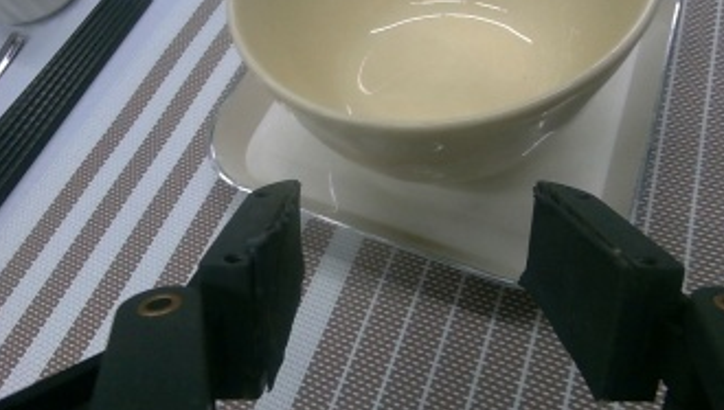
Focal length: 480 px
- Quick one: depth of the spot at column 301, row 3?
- 165mm.
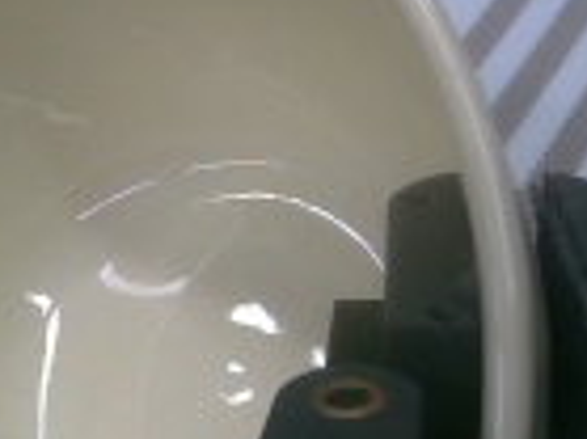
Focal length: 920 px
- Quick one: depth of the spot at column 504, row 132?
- 273mm.
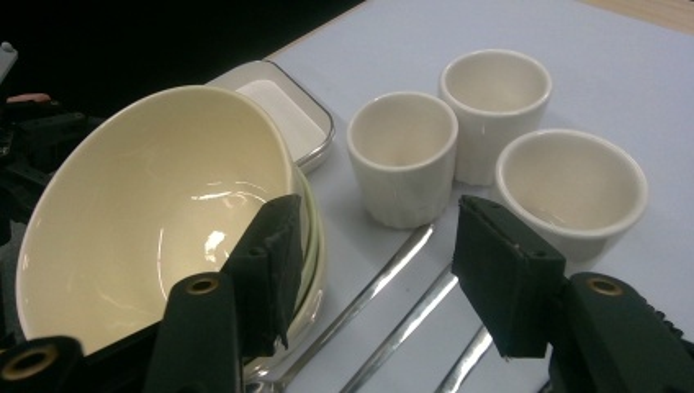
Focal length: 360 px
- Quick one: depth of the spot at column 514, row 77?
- 225mm.
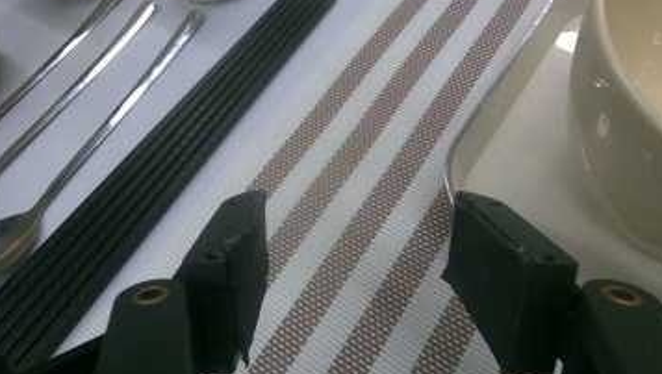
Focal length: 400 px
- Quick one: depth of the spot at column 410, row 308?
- 139mm.
